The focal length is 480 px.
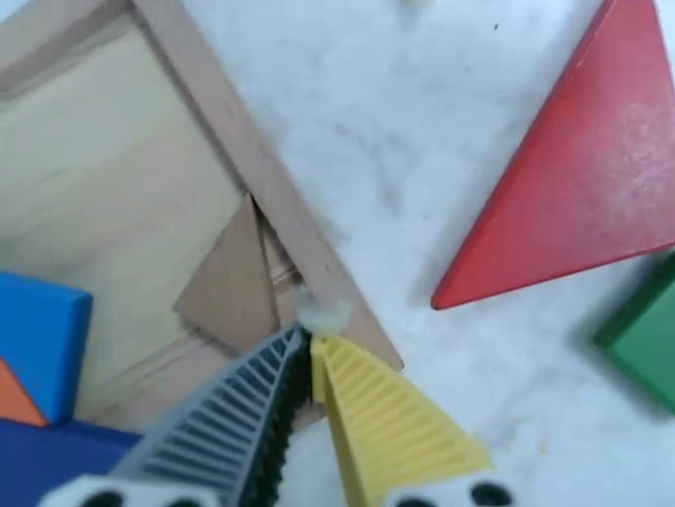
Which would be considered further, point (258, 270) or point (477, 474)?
point (258, 270)

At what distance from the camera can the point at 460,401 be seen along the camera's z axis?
13.0 centimetres

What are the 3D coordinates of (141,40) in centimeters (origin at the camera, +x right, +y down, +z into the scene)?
(-5.2, -5.7, 12.7)

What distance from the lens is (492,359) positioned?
128mm

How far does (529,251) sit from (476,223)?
0.050ft

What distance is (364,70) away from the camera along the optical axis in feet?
0.410

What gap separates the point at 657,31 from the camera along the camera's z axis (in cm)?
11.7

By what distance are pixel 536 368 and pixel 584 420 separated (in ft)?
0.063

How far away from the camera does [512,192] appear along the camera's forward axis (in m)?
0.121

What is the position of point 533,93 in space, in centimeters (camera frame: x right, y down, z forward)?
(5.0, -4.2, 12.3)

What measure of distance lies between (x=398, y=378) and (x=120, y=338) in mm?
79

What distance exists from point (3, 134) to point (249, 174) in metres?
0.070

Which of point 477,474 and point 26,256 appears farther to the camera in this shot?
point 26,256

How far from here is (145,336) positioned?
134mm

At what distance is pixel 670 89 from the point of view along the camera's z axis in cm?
11.7

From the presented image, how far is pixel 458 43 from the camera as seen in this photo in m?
0.123

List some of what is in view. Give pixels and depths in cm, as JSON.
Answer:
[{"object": "plain wooden triangle", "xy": [227, 288], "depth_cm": 12.7}]

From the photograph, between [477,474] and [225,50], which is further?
[225,50]
